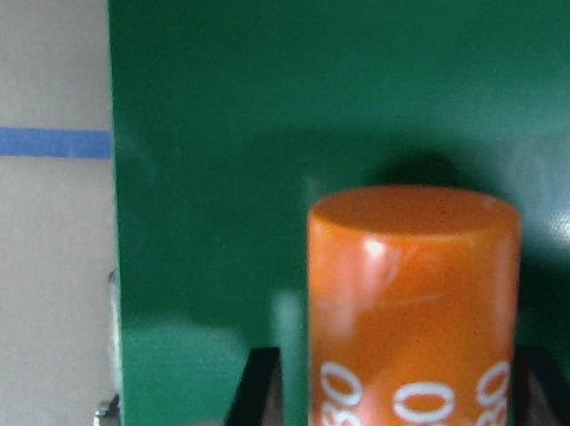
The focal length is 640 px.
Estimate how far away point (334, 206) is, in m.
0.143
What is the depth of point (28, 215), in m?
0.230
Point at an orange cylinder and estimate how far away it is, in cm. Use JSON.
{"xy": [413, 266], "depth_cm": 12.7}
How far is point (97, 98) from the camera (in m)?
0.223
